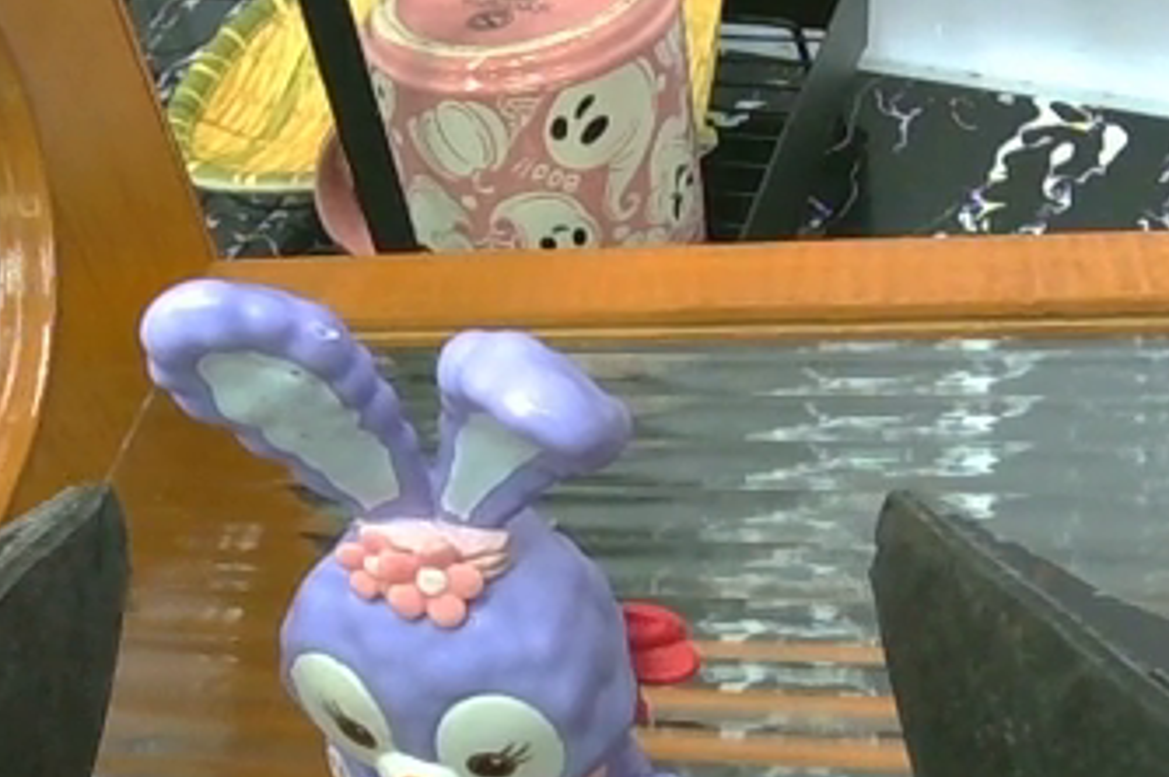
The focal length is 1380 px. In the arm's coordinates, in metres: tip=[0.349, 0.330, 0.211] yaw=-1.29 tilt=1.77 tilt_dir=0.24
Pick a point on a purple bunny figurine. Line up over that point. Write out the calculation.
Purple bunny figurine: at (453, 645)
Where the gripper would land: (494, 525)
Gap right in the image ≈ -0.002 m
Gap up in the image ≈ -0.023 m
Image right, in the arm's axes = (cos(yaw), sin(yaw)) = (cos(-1.29), sin(-1.29)) = (0.277, -0.961)
Image up, in the arm's axes = (-sin(yaw), cos(yaw)) = (0.961, 0.277)
Move = gap right · image right + gap up · image up = -0.002 · (0.277, -0.961) + (-0.023) · (0.961, 0.277) = (-0.023, -0.004) m
New position = tip + move = (0.349, 0.330) + (-0.023, -0.004) = (0.326, 0.326) m
Length of the move = √((-0.023)² + (-0.004)²) = 0.023 m
Already lined up (within 0.02 m)? 0.023 ≥ 0.02, so no
